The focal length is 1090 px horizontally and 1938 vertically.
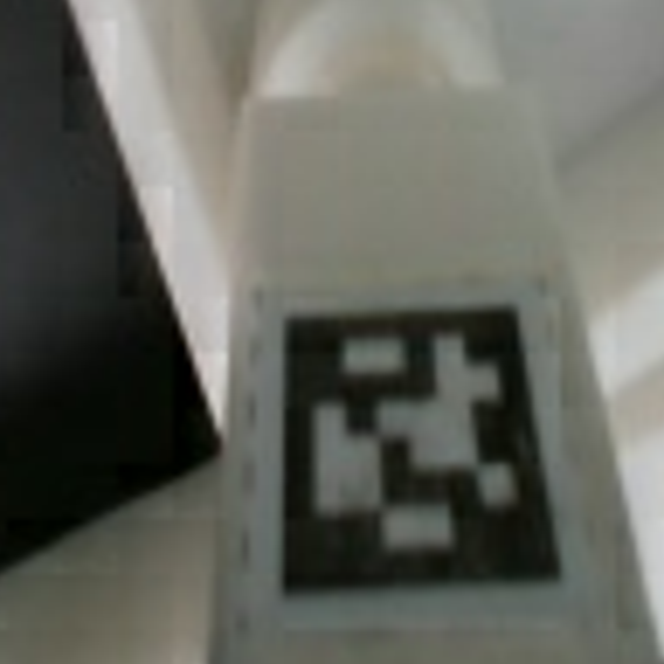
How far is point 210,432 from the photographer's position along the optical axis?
169mm

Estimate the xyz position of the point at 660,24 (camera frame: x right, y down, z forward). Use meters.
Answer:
(0.045, -0.024, 0.149)

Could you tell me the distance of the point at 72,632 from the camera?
0.161m

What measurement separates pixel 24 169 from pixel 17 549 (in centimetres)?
3.7

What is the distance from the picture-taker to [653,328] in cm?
13.9

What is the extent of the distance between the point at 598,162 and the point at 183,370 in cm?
6.4

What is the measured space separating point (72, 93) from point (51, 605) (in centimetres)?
4.4

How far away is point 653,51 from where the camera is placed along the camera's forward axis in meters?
0.151

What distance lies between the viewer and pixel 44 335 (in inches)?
6.48

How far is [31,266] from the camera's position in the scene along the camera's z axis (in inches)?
6.35

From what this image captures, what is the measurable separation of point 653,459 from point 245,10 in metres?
0.063

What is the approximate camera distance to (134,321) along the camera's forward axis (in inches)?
6.46

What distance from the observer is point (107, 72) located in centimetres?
12.6

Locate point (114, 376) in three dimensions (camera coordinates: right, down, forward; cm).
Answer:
(-3.3, 0.4, 16.6)

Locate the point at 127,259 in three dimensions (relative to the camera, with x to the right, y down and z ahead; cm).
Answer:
(-3.0, -0.6, 16.1)

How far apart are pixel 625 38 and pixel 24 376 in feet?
0.304

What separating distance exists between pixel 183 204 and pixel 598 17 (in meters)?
0.060

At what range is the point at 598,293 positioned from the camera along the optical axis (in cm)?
14.2
